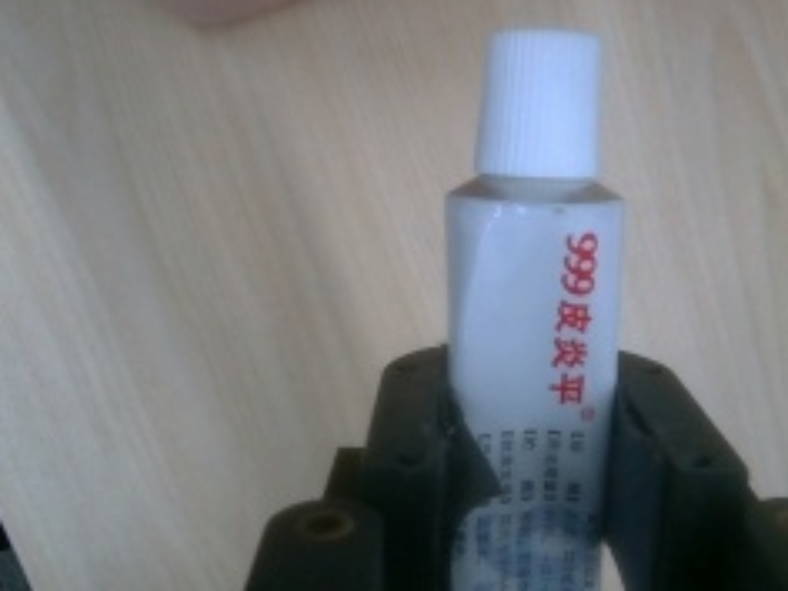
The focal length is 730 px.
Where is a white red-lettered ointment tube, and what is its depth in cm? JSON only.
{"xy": [522, 338], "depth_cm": 8.6}
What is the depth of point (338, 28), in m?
0.211
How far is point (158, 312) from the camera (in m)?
0.215
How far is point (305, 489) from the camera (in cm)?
22.5
